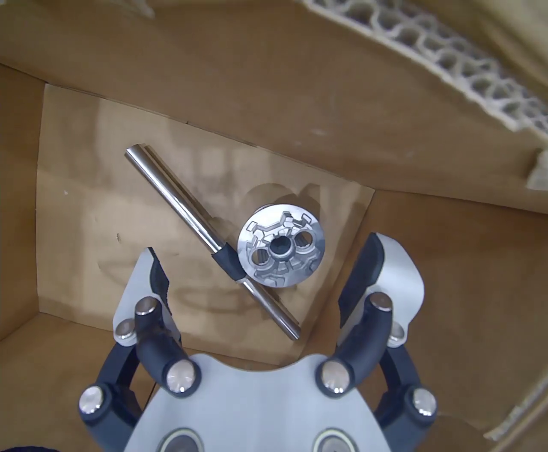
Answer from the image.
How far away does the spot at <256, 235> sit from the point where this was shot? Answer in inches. 5.1 inches
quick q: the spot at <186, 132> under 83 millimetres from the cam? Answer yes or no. no
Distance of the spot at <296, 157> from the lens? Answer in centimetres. 16.0 centimetres
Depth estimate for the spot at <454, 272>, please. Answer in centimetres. 9.9 centimetres
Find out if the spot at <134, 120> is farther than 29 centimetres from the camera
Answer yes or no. no
